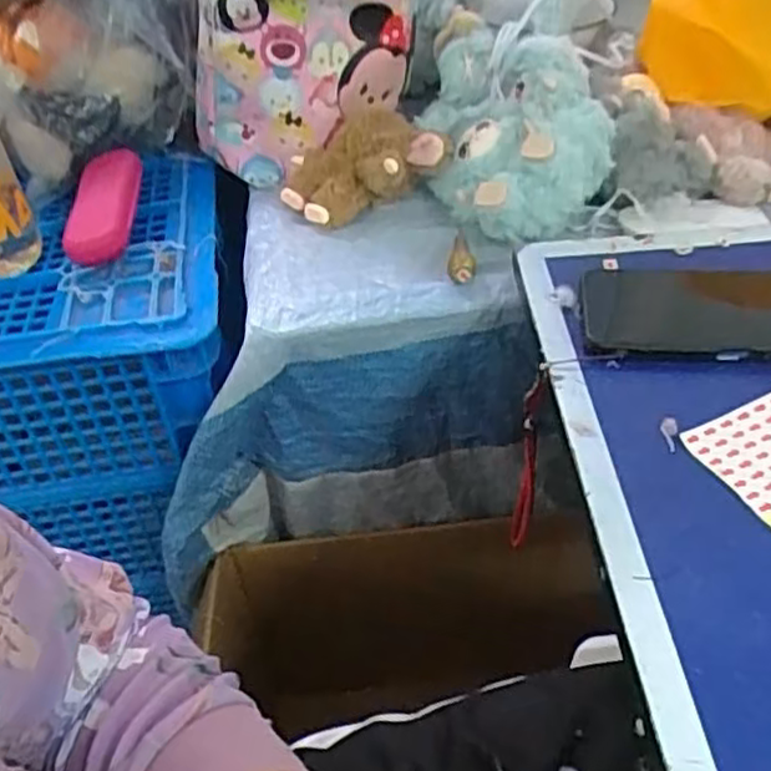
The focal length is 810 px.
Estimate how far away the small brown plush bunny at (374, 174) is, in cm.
66.9
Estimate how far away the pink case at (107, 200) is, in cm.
65.4
